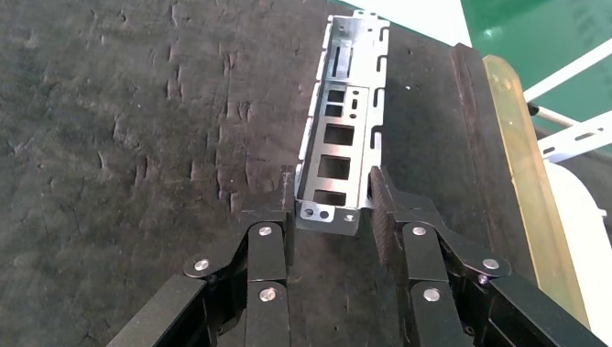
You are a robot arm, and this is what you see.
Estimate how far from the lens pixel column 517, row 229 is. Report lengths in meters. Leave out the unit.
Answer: 0.247
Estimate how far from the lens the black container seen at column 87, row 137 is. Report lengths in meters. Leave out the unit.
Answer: 0.152
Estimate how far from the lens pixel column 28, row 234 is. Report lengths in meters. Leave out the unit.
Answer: 0.131
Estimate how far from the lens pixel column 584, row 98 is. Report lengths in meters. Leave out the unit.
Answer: 1.533
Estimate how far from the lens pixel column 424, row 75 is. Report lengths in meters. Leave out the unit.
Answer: 0.271
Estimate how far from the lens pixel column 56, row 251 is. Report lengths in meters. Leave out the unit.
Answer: 0.133
